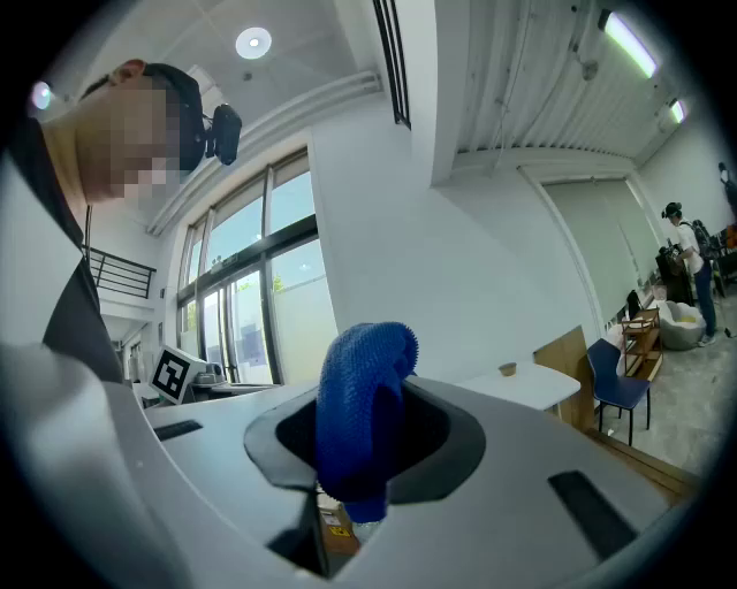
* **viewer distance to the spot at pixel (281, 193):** 2.30 m.
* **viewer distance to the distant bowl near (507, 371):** 0.80 m.
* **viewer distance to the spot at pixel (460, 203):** 1.37 m.
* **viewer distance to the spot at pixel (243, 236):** 2.28 m.
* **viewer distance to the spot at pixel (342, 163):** 1.74 m.
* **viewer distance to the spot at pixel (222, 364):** 1.84 m.
